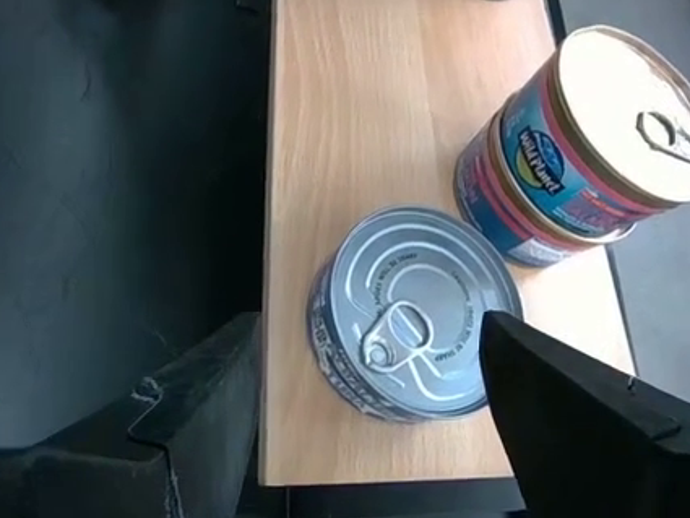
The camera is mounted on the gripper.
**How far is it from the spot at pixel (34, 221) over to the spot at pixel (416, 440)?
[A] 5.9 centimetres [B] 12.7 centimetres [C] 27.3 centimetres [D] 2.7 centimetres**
[C]

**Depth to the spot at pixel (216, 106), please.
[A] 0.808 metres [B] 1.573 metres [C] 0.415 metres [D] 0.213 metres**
[C]

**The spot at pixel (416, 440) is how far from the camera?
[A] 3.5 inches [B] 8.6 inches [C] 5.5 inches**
[B]

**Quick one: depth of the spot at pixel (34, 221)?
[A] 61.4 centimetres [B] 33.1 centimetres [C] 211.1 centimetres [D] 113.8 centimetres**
[B]

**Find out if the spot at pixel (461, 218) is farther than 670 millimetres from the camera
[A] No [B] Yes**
[A]

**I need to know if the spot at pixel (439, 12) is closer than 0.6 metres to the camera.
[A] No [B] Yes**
[B]

